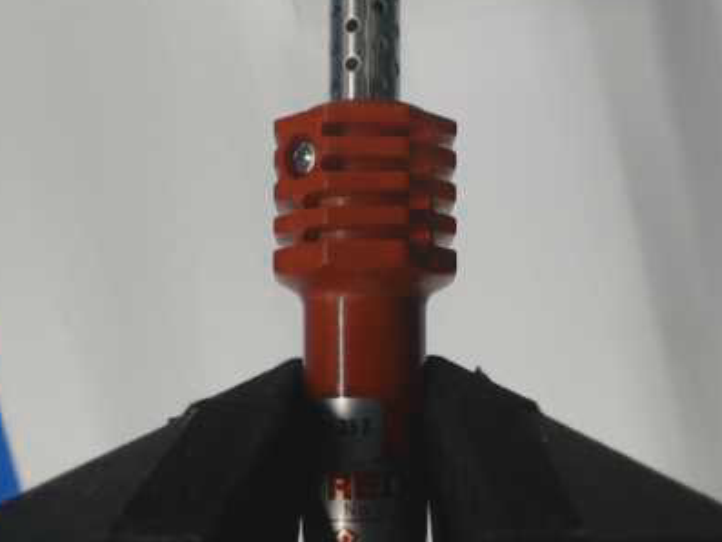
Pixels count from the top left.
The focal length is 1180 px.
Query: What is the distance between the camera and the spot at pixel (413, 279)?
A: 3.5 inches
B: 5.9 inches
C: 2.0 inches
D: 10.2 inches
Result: B
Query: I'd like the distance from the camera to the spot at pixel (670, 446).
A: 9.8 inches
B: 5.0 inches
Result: A
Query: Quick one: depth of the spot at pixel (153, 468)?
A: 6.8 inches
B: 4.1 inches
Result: B
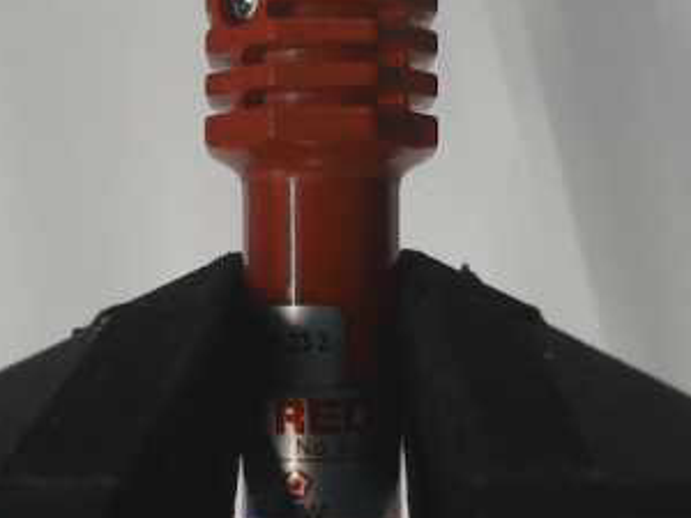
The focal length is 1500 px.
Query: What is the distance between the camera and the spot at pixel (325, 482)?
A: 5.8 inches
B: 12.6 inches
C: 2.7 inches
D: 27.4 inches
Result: A
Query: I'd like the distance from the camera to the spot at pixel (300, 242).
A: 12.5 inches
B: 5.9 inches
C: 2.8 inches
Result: B
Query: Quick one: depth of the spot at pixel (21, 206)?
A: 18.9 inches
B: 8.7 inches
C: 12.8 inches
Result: B
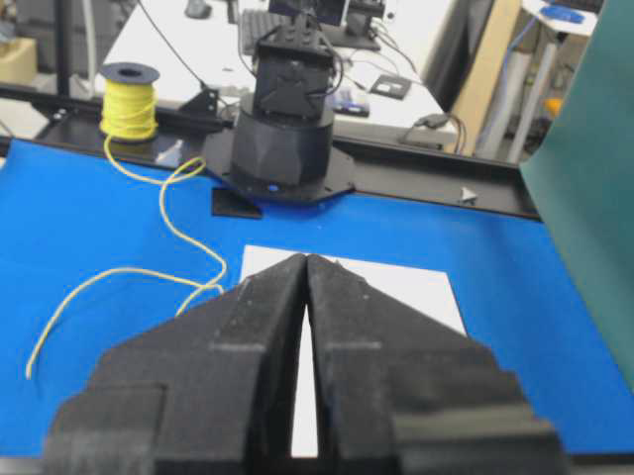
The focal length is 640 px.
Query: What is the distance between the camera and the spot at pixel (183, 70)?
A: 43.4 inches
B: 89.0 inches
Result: A
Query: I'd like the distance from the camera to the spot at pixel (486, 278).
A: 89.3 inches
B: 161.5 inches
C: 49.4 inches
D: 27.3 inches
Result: D
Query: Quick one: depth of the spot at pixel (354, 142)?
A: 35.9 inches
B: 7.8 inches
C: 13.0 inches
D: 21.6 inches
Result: A
